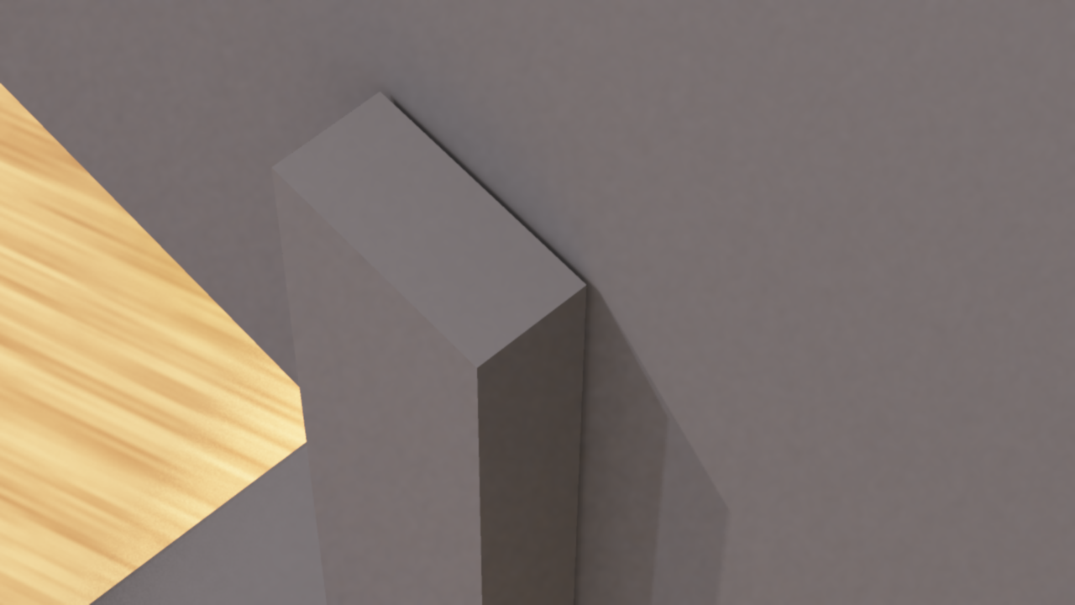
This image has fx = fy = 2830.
[request] So how far is the spot at x=788, y=586 from the spot at x=166, y=560, in metres? Round it.
[reply] 0.30 m
[request] Need the farther of the spot at x=772, y=245 and the spot at x=166, y=560 from the camera.
[reply] the spot at x=166, y=560
[request] Depth reading at the spot at x=788, y=586, in metres? Round it.
[reply] 0.50 m
[request] depth of the spot at x=1026, y=169
Measure in metres. Round it.
[reply] 0.36 m
[request] Is the camera more than 0.4 m away from the spot at x=305, y=508? (yes/no)
[reply] yes
